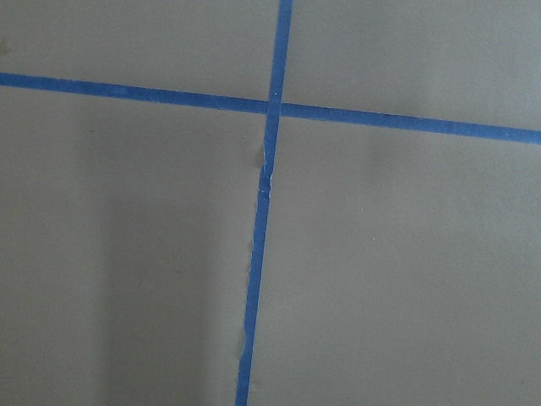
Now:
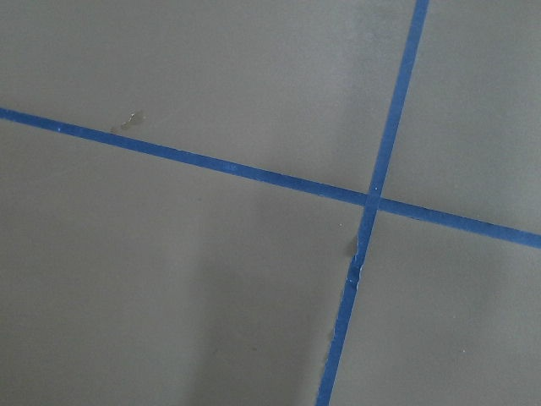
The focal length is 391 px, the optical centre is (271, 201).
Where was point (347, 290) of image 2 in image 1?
[260, 201]
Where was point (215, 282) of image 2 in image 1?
[127, 215]
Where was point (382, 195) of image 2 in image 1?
[283, 100]
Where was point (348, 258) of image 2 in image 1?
[257, 169]
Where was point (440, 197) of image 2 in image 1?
[339, 94]
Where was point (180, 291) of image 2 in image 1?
[92, 229]
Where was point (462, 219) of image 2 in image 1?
[362, 114]
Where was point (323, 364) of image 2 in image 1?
[247, 274]
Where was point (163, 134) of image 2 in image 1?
[36, 63]
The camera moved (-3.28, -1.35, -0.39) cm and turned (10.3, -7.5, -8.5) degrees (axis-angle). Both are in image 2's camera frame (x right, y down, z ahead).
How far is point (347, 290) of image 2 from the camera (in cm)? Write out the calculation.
In image 1: (260, 201)
Lens distortion: small
Without the rotation = (260, 201) rotated by (-10.3, 7.5, 8.5) degrees = (306, 274)
Parallax in x = 306 - 347 = -41 px
Pixels from centre = 306 - 271 = 35 px
Depth = (focal length × move right - pixels from centre × move ahead) / parallax = (391 × (-3.28) - 35 × (-0.39)) / (-41) = (-1282.48 - (-13.65)) / (-41) = -1268.83 / (-41) = 30.9 cm
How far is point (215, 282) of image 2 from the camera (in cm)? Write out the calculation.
In image 1: (127, 215)
Lens distortion: small
Without the rotation = (127, 215) rotated by (-10.3, 7.5, 8.5) degrees = (175, 267)
Parallax in x = 175 - 215 = -40 px
Pixels from centre = 175 - 271 = -96 px
Depth = (focal length × move right - pixels from centre × move ahead) / parallax = (391 × (-3.28) - (-96) × (-0.39)) / (-40) = (-1282.48 - 37.44) / (-40) = -1319.92 / (-40) = 33.0 cm
